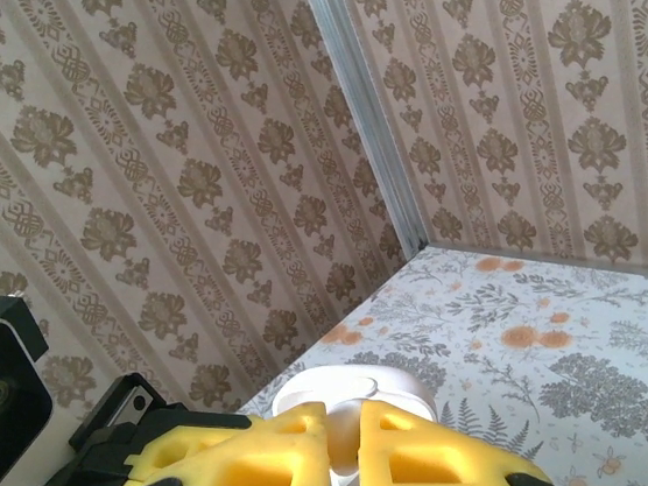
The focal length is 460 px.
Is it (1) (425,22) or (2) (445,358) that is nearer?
(2) (445,358)

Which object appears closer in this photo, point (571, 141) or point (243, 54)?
point (571, 141)

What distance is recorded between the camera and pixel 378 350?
636 millimetres

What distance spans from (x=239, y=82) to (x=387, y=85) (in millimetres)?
248

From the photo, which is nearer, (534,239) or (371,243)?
(534,239)

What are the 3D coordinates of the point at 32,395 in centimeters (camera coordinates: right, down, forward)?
(-8.6, 4.5, 13.5)

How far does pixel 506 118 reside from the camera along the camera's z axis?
0.63 meters

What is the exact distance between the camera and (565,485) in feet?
1.23

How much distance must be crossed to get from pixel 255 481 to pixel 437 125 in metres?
0.72

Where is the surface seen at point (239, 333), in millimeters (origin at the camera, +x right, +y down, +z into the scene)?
(-133, 144, 722)

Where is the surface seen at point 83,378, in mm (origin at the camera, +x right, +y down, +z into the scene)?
(-316, 177, 598)

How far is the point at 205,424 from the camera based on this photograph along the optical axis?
0.15 metres

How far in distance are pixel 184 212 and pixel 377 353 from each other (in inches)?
13.28

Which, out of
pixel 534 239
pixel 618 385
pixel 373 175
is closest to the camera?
pixel 618 385

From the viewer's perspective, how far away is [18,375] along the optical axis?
0.13 m

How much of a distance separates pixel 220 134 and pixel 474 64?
373mm

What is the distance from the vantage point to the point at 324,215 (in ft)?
2.60

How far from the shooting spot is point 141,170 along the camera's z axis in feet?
2.02

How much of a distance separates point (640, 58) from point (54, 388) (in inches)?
31.02

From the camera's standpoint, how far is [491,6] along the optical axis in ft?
1.86

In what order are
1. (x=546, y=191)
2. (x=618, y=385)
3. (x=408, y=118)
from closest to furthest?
(x=618, y=385) < (x=546, y=191) < (x=408, y=118)

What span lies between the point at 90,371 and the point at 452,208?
620mm

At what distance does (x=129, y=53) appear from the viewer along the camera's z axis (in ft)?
1.95
